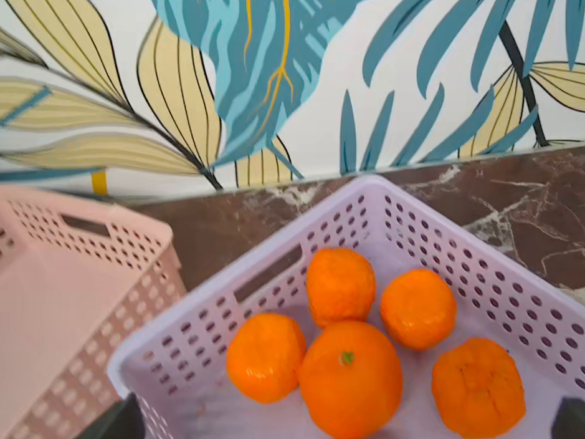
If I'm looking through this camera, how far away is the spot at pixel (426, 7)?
42.0 cm

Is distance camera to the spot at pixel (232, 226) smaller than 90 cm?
yep

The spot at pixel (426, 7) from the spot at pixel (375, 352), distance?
33.3 cm

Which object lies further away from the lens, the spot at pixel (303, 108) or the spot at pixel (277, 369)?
the spot at pixel (303, 108)

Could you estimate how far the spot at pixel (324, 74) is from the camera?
47.5 cm

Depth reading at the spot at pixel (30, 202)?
48.1 cm

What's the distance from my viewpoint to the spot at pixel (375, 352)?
30.0 cm

